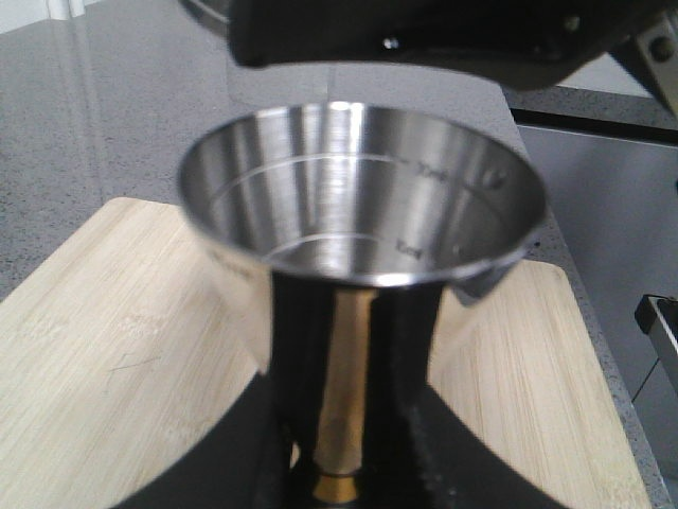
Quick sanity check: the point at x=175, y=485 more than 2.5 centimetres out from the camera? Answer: yes
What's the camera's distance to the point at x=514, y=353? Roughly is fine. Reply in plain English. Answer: The point at x=514, y=353 sits about 25 centimetres away.
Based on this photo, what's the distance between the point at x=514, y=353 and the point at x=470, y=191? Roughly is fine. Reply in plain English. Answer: The distance is about 15 centimetres.
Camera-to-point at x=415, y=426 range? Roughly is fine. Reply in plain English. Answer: Roughly 8 centimetres.
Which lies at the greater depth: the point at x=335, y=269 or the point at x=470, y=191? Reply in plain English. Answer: The point at x=335, y=269 lies farther out.
